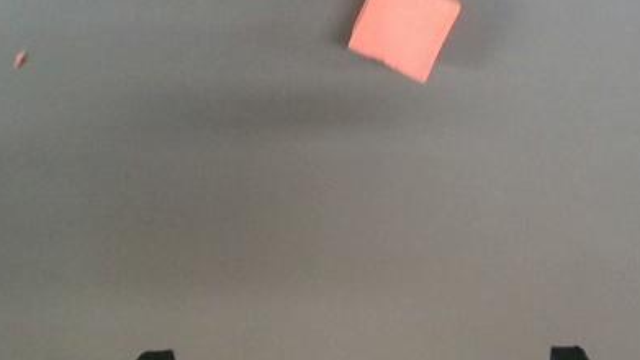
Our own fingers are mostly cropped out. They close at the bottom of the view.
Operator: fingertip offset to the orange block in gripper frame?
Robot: To bring the fingertips to the orange block, the gripper must move 0.015 m right, 0.106 m up and 0.306 m forward.
